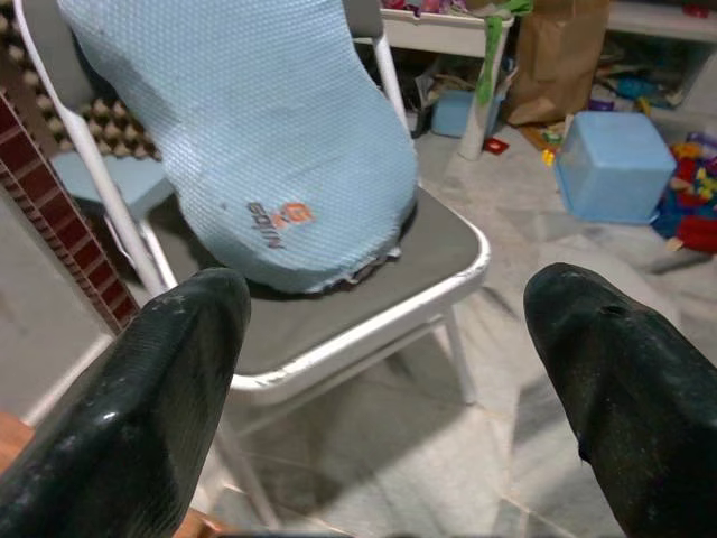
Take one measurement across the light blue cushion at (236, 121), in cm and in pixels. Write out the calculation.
True size ≈ 27.3 cm
Edge pixels: (162, 162), (358, 56)
Size in the image = √((358 - 162)² + (162 - 56)²) = 223 px
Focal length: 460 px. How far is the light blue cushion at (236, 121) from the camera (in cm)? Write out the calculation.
Depth = focal length × true size / size in the image = 460 × 27.3 / 223 = 56.3 cm
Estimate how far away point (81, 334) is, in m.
0.83
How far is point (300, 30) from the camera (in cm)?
54.3
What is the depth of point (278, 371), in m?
0.49
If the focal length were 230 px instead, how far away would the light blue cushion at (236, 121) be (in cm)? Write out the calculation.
Depth = focal length × true size / size in the image = 230 × 27.3 / 223 = 28.2 cm
